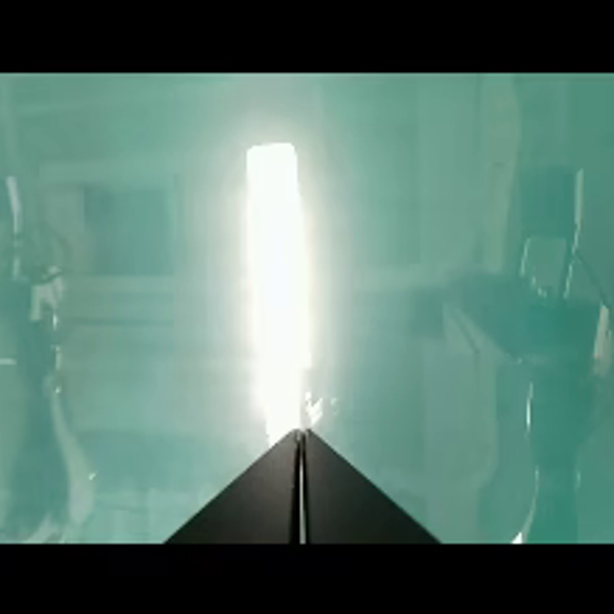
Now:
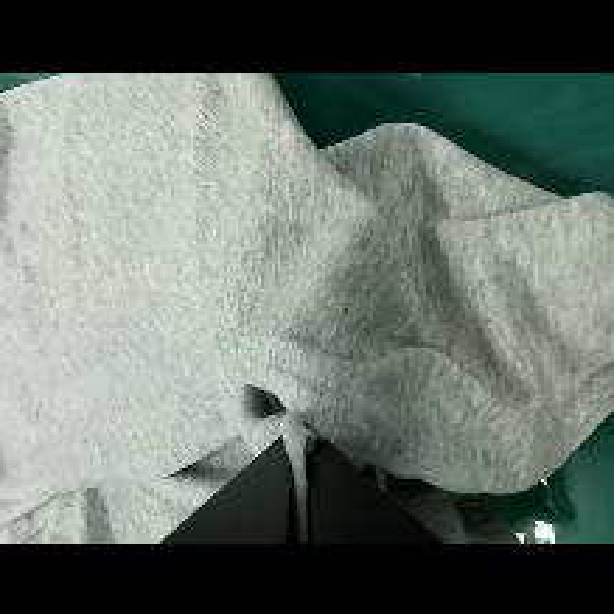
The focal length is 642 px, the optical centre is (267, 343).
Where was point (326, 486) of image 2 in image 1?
on the gripper
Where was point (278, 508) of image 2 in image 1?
on the gripper
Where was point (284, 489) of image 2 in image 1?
on the gripper
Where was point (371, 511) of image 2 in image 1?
on the gripper
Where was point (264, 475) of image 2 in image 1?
on the gripper
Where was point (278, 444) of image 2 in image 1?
on the gripper
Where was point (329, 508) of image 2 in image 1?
on the gripper
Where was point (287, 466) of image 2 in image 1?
on the gripper
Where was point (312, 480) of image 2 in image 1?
on the gripper
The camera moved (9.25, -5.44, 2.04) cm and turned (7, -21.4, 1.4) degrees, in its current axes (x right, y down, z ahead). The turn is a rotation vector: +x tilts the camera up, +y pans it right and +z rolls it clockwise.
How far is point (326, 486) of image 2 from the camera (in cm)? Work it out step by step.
In image 1: it moves with the camera, so can't triangulate
Estimated depth ≈ 13.2 cm
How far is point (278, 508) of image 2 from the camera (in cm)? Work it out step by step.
In image 1: it moves with the camera, so can't triangulate
Estimated depth ≈ 12.3 cm
